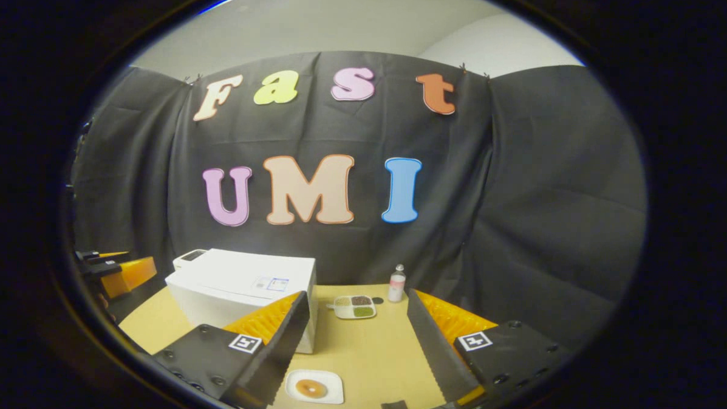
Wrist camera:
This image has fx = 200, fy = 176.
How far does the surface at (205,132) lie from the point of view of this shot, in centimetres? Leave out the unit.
61.6

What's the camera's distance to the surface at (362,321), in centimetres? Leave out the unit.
57.7

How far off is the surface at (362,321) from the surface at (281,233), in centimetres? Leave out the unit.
51.5

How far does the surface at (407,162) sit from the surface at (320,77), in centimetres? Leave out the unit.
61.2

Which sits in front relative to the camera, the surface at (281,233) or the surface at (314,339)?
surface at (314,339)

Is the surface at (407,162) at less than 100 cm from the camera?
Yes

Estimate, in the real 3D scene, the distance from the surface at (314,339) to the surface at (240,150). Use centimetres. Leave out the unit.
87.3

